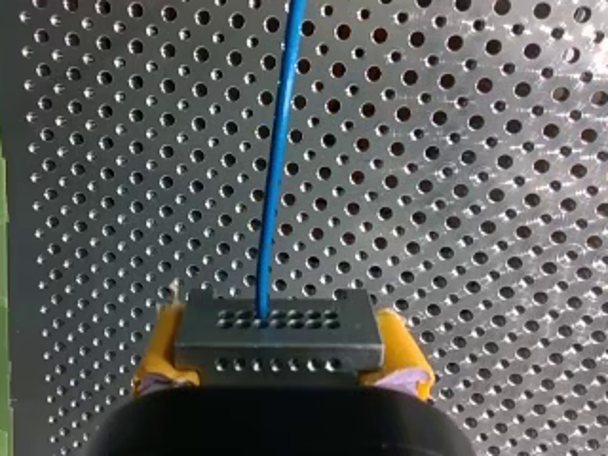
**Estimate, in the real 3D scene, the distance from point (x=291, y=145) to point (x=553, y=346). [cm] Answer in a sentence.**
Going straight from point (x=291, y=145) to point (x=553, y=346) covers 20.9 centimetres.

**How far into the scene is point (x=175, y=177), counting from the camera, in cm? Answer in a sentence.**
Point (x=175, y=177) sits 36.2 centimetres from the camera.

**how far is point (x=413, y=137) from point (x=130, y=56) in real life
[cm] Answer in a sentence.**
The real-world distance between point (x=130, y=56) and point (x=413, y=137) is approximately 17.4 centimetres.

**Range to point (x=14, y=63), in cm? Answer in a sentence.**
Point (x=14, y=63) has a depth from the camera of 34.9 centimetres.

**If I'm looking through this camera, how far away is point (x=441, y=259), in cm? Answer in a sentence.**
The distance from the camera to point (x=441, y=259) is 35.9 centimetres.

